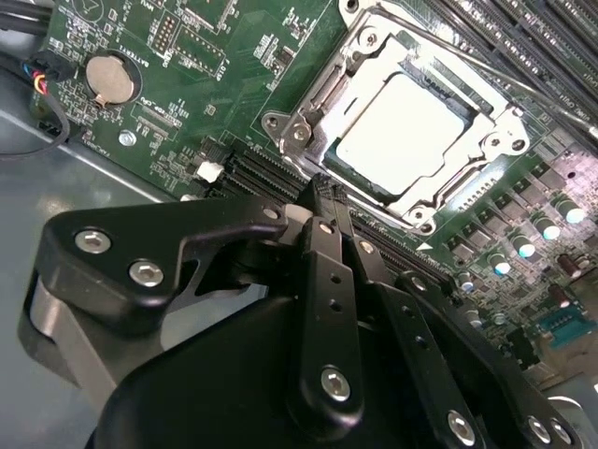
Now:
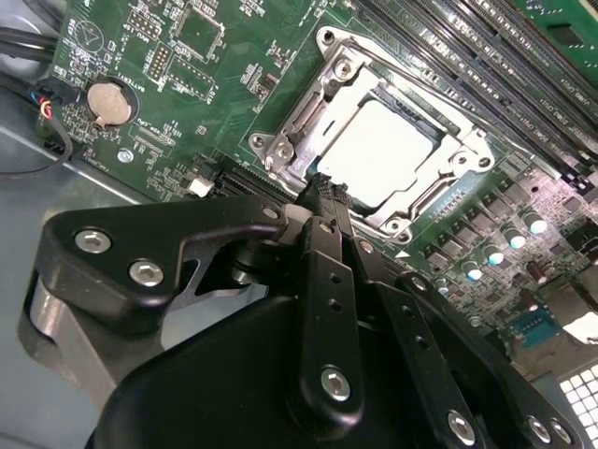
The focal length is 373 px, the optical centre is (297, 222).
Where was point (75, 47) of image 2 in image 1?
[72, 16]
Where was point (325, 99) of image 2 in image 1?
[347, 74]
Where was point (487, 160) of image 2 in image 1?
[521, 142]
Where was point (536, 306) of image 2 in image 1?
[567, 302]
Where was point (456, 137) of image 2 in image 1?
[489, 116]
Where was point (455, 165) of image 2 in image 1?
[487, 147]
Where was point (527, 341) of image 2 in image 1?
[555, 340]
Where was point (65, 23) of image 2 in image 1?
out of view
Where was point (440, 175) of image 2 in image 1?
[470, 159]
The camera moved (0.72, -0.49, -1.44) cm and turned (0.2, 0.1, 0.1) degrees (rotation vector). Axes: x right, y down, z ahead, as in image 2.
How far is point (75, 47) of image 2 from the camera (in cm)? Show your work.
Match in image 1: (72, 16)
Lens distortion: small
Without the rotation = (72, 16) rotated by (-0.2, -0.1, -0.1) degrees = (71, 18)
Parallax in y = 18 − 47 = -29 px
Pixels from centre = 18 − 222 = -204 px
Depth = (focal length × move down − pixels from centre × move ahead) ÷ parallax = (373 × (-0.49) − (-204) × (-1.44)) ÷ (-29) = (-182.77 − 293.76) ÷ (-29) = -476.53 ÷ (-29) = 16.4 cm
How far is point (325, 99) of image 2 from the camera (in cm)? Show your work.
Match in image 1: (347, 74)
Lens distortion: small
Without the rotation = (347, 74) rotated by (-0.2, -0.1, -0.1) degrees = (346, 75)
Parallax in y = 75 − 99 = -24 px
Pixels from centre = 75 − 222 = -147 px
Depth = (focal length × move down − pixels from centre × move ahead) ÷ parallax = (373 × (-0.49) − (-147) × (-1.44)) ÷ (-24) = (-182.77 − 211.68) ÷ (-24) = -394.45 ÷ (-24) = 16.4 cm
